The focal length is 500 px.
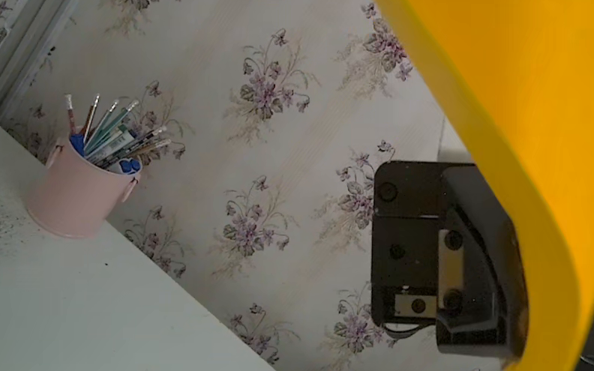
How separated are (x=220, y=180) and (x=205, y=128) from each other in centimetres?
7.9

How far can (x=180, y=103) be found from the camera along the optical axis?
2.852ft

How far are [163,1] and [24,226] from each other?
349mm

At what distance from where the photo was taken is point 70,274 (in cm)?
75.8

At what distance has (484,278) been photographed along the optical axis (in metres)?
0.209

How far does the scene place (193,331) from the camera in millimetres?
800

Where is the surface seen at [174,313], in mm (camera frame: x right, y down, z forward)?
(-163, 174, 809)

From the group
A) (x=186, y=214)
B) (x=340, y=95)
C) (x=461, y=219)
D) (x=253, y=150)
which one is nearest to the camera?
(x=461, y=219)

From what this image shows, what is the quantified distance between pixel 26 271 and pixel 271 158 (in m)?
0.330

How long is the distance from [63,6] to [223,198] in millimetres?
356

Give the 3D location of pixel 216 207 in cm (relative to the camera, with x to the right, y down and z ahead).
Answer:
(-11.7, 3.3, 88.4)

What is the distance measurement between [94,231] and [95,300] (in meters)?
0.114

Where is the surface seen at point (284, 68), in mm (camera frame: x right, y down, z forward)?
(-11, -166, 801)

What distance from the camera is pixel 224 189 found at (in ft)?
2.866

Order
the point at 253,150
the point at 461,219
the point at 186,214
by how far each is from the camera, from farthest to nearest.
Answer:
the point at 186,214 → the point at 253,150 → the point at 461,219

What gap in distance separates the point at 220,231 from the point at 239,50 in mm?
274

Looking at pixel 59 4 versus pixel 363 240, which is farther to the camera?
pixel 59 4

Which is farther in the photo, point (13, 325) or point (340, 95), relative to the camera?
point (340, 95)

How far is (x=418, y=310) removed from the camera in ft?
0.762

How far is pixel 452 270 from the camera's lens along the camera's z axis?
218 millimetres

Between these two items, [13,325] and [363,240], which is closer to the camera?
[13,325]

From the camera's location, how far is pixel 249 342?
91.1cm

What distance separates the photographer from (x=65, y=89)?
3.046 ft
